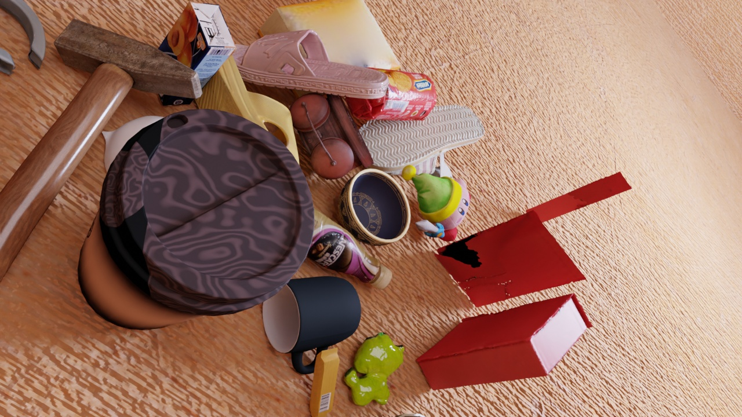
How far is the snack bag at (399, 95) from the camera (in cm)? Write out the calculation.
Edge pixels: (345, 98), (436, 98)
Physical size across the line of sight ≈ 14.0 cm
Size in the image = 436 - 345 = 91 px
Focal length ≈ 530 px
Depth = focal length * physical size / size in the image = 530 * 14.0 / 91 = 81.5 cm
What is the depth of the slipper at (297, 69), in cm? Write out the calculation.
Edge pixels: (232, 54), (386, 75)
Physical size across the line of sight ≈ 20.8 cm
Size in the image = sqrt((386 - 232)^2 + (75 - 54)^2) = 155 px
Depth = focal length * physical size / size in the image = 530 * 20.8 / 155 = 71.1 cm
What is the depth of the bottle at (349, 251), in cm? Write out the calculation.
Edge pixels: (312, 233), (387, 285)
Physical size across the line of sight ≈ 12.5 cm
Size in the image = sqrt((387 - 312)^2 + (285 - 233)^2) = 91 px
Depth = focal length * physical size / size in the image = 530 * 12.5 / 91 = 72.8 cm
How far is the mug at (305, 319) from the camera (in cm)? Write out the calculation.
Edge pixels: (276, 350), (348, 281)
Physical size across the line of sight ≈ 12.2 cm
Size in the image = sqrt((348 - 276)^2 + (350 - 281)^2) = 100 px
Depth = focal length * physical size / size in the image = 530 * 12.2 / 100 = 64.7 cm
